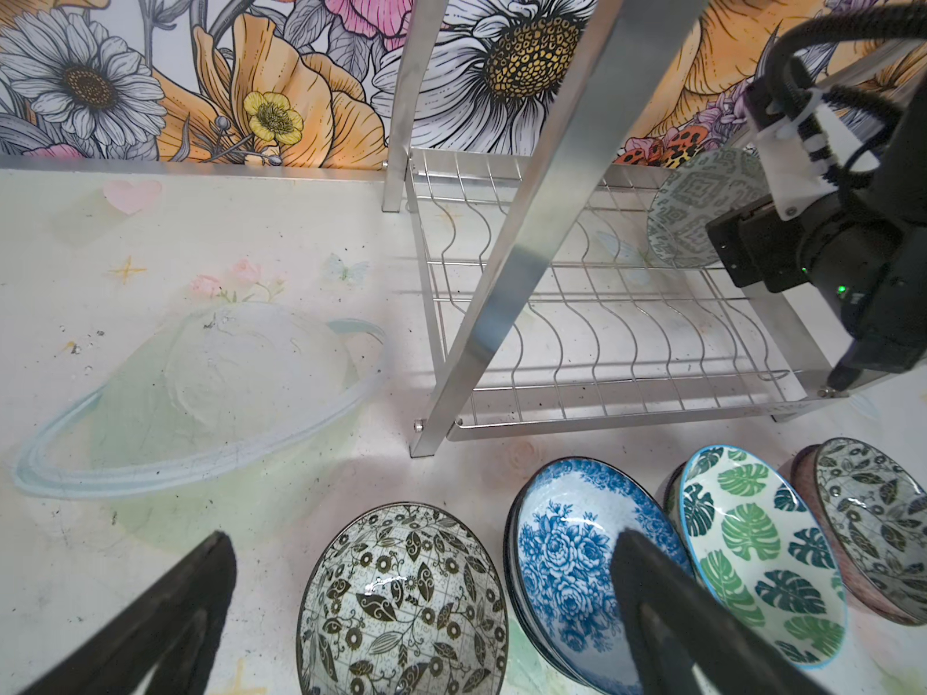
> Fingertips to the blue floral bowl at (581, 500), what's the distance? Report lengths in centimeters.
22.9cm
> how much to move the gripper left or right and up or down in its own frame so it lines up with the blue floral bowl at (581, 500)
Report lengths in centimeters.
right by 11.5cm and down by 14.0cm
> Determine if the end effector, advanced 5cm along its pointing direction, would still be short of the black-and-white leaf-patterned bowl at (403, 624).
yes
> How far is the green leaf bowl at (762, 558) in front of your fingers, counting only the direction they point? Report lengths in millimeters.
126mm
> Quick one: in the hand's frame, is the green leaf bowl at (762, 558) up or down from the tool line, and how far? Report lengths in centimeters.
down by 18.3cm
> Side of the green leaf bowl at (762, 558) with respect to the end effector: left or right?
right
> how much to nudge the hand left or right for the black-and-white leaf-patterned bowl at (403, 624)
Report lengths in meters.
left by 0.013m
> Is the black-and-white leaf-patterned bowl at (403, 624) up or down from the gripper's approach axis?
down
